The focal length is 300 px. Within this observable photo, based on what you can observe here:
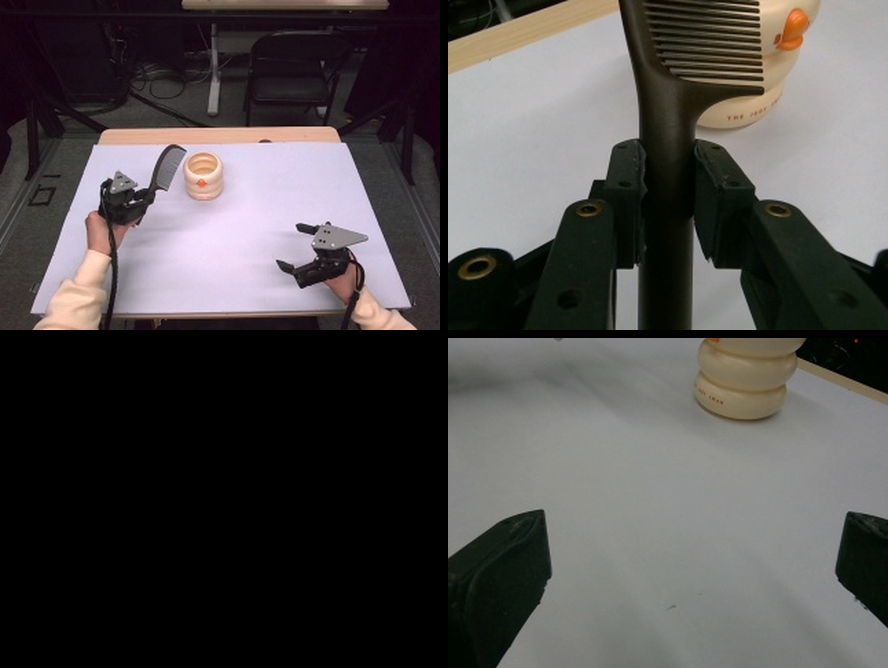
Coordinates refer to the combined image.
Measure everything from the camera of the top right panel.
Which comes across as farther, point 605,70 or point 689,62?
point 605,70

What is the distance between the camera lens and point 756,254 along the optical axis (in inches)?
2.90

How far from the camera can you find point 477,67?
0.926 ft

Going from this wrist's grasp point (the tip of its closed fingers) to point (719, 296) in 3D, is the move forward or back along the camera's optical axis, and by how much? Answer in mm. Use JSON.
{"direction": "forward", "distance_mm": 60}

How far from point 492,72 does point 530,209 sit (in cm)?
16.6

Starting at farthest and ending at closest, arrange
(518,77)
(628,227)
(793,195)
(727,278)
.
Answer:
(518,77), (793,195), (727,278), (628,227)

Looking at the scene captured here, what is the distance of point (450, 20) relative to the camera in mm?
1315

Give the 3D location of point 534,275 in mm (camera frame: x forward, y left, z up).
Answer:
(66, 31, -25)

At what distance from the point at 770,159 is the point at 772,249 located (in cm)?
17.3

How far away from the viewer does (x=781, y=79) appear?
21.1 cm

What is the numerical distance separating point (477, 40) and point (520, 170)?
0.23m

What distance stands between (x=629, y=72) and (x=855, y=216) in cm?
21.3

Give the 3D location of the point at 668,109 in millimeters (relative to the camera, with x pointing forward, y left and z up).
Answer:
(99, 0, 18)

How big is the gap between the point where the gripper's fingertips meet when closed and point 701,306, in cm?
9.7

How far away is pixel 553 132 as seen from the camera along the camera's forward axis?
236 mm

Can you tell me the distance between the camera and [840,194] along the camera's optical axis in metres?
0.21

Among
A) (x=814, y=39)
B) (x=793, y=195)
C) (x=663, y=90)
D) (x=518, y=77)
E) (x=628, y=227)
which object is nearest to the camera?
(x=628, y=227)

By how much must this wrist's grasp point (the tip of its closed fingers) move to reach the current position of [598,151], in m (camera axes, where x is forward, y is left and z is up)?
(0.114, 0.055, 0.012)

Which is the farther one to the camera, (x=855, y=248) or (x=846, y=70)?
(x=846, y=70)

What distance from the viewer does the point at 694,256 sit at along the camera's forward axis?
7.24 inches

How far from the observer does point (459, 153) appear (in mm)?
223

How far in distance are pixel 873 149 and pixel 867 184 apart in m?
0.04

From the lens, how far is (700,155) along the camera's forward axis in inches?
3.92

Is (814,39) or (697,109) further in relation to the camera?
(814,39)

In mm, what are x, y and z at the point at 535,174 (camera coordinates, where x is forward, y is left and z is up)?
(214, 98, -7)

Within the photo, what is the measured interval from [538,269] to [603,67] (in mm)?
248

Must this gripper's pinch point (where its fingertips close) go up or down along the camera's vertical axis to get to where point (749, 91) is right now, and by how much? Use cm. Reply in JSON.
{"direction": "up", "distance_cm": 2.8}
